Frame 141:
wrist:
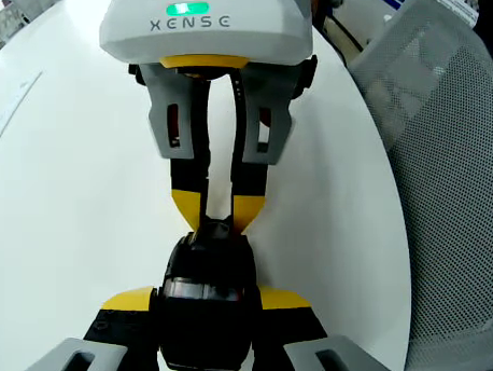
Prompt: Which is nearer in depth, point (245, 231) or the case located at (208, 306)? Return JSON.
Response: {"value": "case located at (208, 306)"}

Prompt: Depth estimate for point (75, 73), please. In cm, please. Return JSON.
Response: {"value_cm": 27.9}

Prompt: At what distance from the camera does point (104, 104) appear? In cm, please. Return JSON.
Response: {"value_cm": 24.2}

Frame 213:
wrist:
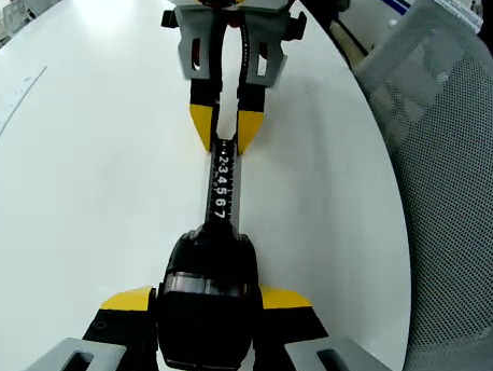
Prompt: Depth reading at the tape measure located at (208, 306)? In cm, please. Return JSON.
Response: {"value_cm": 7.9}

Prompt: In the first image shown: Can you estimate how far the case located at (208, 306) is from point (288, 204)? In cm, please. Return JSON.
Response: {"value_cm": 13.2}

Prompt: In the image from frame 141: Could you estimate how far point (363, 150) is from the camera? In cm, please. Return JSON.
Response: {"value_cm": 23.6}

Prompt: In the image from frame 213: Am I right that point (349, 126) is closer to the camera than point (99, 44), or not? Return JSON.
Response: {"value": true}

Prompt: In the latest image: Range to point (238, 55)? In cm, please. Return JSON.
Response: {"value_cm": 30.0}

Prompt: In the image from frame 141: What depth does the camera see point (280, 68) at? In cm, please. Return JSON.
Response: {"value_cm": 10.8}

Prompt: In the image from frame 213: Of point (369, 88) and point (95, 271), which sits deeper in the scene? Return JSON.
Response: {"value": "point (369, 88)"}

